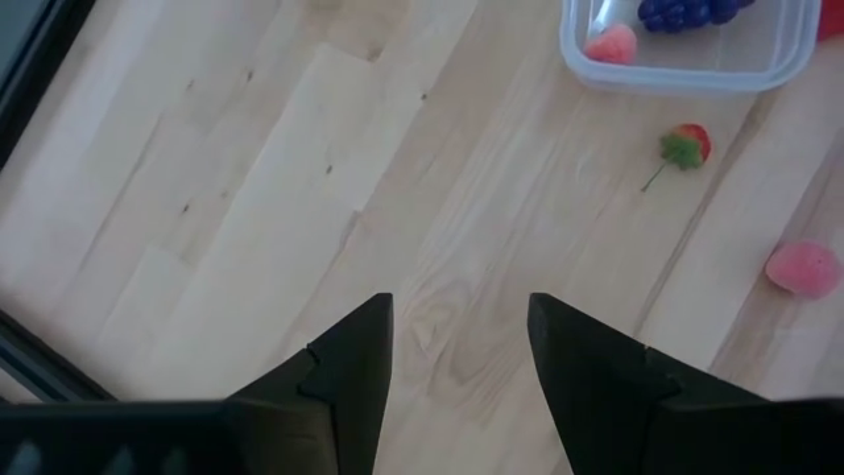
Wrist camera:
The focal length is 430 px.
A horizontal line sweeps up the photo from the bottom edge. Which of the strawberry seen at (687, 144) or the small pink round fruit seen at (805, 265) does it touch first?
The small pink round fruit.
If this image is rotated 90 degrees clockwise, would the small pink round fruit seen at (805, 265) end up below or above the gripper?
Below.
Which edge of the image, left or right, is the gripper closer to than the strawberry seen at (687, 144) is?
Left.
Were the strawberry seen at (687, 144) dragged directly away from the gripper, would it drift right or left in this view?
Right.
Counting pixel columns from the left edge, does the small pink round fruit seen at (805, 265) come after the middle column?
Yes.
